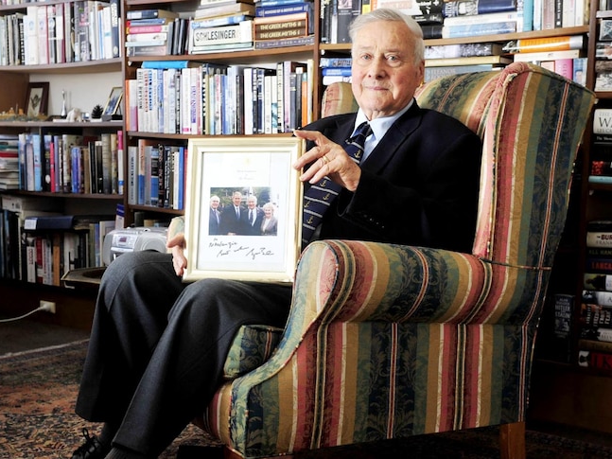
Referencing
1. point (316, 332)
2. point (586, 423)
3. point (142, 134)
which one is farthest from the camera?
point (142, 134)

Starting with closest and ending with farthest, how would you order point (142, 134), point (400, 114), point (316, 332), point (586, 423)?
point (316, 332) → point (400, 114) → point (586, 423) → point (142, 134)

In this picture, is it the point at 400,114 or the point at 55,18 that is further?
the point at 55,18

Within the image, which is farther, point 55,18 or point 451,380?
point 55,18

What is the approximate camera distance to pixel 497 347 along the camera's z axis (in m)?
1.73

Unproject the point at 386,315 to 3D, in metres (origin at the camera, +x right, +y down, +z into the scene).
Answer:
(0.15, 0.16, 1.57)

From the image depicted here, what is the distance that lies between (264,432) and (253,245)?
1.29 feet

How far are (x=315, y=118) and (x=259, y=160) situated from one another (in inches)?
46.8

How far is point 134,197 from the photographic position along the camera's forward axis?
3.39 meters

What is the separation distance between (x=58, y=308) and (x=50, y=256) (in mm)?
233

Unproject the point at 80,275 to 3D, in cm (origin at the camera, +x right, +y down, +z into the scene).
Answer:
(-77, 16, 288)

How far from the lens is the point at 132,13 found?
3332mm

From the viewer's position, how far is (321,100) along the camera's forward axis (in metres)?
2.90

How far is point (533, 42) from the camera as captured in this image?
7.93 ft

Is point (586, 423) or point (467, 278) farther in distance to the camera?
point (586, 423)

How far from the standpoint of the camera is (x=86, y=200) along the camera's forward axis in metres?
3.91

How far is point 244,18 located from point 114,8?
0.68 m

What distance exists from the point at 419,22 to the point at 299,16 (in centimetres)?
47

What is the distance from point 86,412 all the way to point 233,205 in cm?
55

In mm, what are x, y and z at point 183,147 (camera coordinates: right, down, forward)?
(-478, -322, 3290)

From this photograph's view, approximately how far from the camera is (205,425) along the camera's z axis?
5.35ft

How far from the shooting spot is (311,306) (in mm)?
1503

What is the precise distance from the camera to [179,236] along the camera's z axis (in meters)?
1.84
